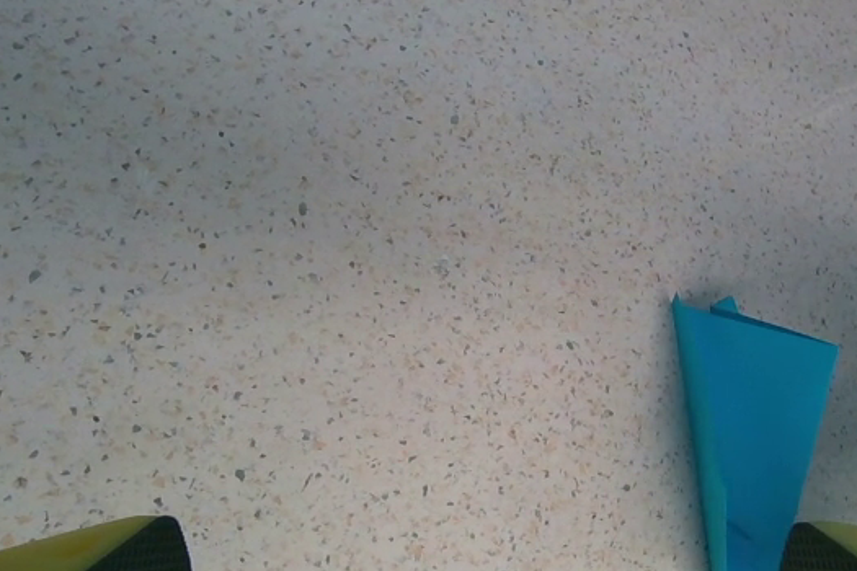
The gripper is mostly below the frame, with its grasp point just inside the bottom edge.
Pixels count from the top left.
[INFO] left or right from the fingertips to the teal paper at column 758, row 377: right
[INFO] the teal paper at column 758, row 377 range from camera: 319 millimeters
